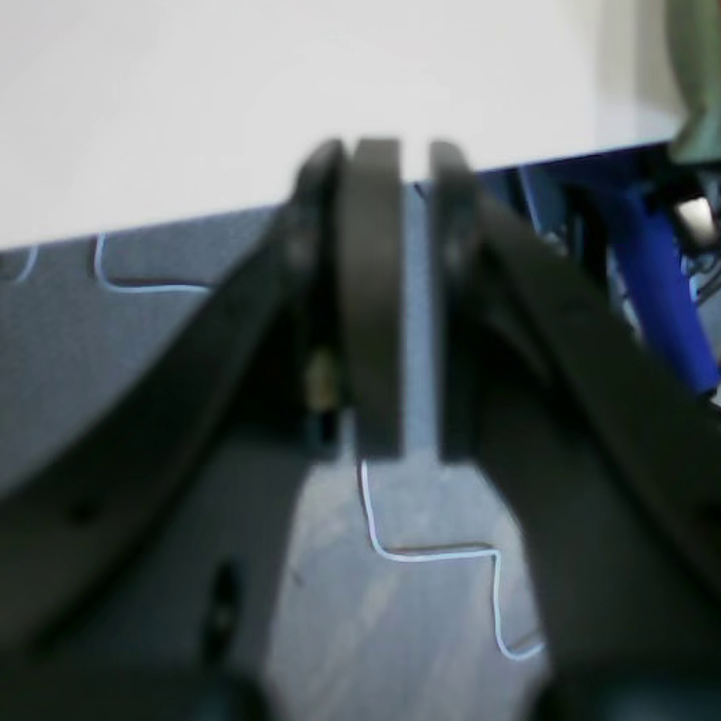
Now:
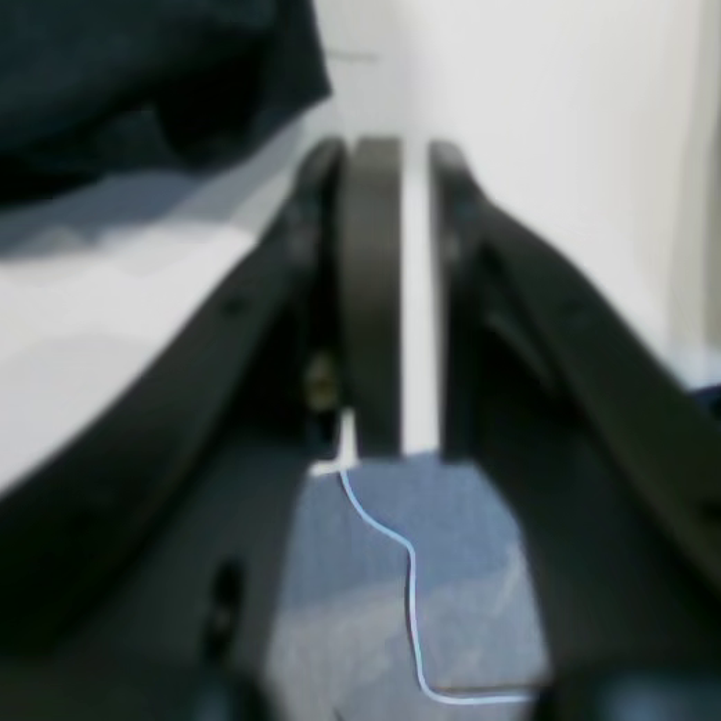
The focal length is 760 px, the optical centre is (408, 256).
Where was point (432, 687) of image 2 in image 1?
[384, 547]
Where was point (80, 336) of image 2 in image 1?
out of view
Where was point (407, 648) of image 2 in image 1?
[360, 513]
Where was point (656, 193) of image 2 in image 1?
out of view
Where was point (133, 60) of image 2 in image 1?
out of view
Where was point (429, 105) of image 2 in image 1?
out of view
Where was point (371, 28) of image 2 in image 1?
out of view
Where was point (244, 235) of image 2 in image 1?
out of view
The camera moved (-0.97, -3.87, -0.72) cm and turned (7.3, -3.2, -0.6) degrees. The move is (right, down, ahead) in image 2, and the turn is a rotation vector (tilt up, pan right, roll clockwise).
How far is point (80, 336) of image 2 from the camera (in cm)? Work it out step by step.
In image 1: out of view, so can't triangulate
Depth ≈ 15.1 cm
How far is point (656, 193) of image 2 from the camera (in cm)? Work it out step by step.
In image 1: out of view, so can't triangulate
Depth ≈ 19.2 cm
